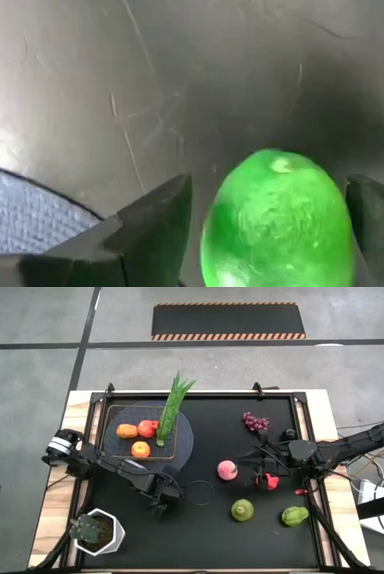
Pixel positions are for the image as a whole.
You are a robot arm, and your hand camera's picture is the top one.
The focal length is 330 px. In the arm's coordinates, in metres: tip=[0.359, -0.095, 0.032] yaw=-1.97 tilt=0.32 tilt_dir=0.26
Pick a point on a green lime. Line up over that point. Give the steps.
Green lime: at (280, 228)
Where the gripper would land: (270, 187)
Offset right in the picture ≈ 0.004 m
Offset up in the picture ≈ -0.008 m
Picture right, in the arm's axes = (cos(yaw), sin(yaw)) = (cos(-1.97), sin(-1.97)) = (-0.389, -0.921)
Picture up, in the arm's axes = (-sin(yaw), cos(yaw)) = (0.921, -0.389)
Move = offset right × picture right + offset up × picture up = 0.004 × (-0.389, -0.921) + (-0.008) × (0.921, -0.389) = (-0.009, -0.001) m
Goal = tip + move = (0.359, -0.095) + (-0.009, -0.001) = (0.350, -0.096) m
Length of the move = √((-0.009)² + (-0.001)²) = 0.009 m
Lined up already (within 0.02 m)? 0.009 < 0.02, so yes
